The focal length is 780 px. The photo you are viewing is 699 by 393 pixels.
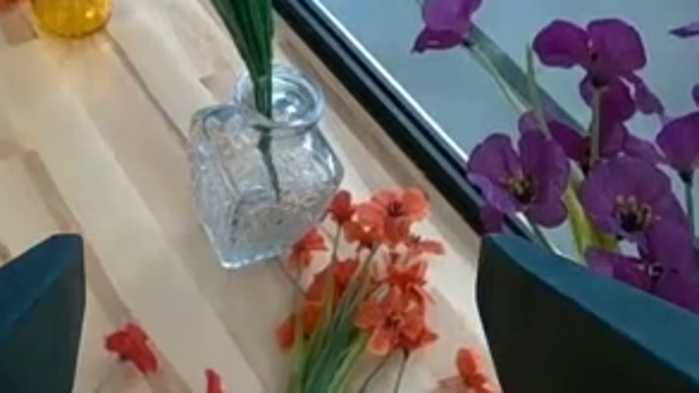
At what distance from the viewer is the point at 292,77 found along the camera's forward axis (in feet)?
1.314

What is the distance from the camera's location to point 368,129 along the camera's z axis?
571 mm

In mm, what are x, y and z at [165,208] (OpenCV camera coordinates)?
(-117, 8, 484)

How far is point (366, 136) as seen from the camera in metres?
0.567

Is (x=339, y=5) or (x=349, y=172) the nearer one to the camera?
(x=349, y=172)

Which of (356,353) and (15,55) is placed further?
(15,55)

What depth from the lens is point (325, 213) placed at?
45.9cm

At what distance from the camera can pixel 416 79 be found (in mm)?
1927

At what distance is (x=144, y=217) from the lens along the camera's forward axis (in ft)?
1.561

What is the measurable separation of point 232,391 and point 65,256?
34.8 cm

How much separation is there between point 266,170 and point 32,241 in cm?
15.8

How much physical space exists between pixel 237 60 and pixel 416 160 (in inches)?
6.02

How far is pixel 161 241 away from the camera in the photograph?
1.537ft

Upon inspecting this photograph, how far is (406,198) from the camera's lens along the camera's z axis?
0.437 m

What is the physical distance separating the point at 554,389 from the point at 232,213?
0.333m

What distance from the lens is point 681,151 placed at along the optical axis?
0.222 m

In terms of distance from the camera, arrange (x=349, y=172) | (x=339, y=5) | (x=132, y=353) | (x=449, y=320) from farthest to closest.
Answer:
1. (x=339, y=5)
2. (x=349, y=172)
3. (x=449, y=320)
4. (x=132, y=353)

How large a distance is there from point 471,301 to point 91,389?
23.4 cm

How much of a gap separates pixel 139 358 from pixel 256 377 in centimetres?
6.7

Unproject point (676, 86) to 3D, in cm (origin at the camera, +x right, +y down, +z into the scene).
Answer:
(83.8, -29.0, 214.7)

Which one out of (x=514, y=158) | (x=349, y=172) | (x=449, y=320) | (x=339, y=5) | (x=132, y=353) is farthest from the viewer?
(x=339, y=5)

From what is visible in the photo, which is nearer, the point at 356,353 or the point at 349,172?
the point at 356,353

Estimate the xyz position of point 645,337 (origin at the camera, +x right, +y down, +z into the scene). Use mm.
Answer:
(28, 13, 80)
